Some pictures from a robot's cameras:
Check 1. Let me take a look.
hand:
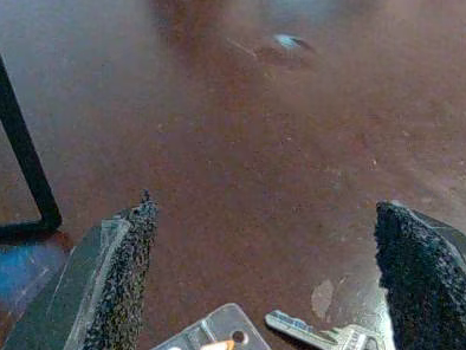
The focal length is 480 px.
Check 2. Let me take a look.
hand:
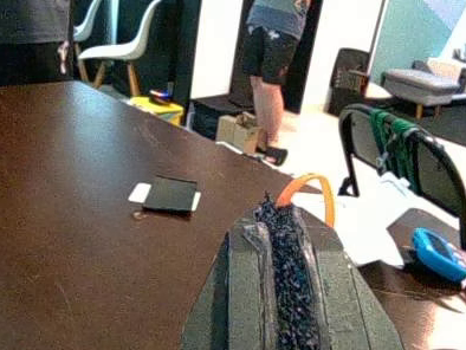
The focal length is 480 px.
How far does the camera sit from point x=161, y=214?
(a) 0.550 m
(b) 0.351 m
a
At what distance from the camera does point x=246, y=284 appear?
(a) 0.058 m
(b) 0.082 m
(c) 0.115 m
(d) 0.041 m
b
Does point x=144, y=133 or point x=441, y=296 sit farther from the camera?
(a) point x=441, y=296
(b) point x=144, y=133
b
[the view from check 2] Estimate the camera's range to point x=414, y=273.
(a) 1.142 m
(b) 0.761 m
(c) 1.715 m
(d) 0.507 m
d
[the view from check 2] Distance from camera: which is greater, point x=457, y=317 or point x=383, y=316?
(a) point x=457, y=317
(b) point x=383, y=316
a
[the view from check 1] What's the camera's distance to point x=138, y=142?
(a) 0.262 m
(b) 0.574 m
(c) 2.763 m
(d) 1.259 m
a
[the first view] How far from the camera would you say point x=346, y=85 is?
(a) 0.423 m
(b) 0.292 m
b
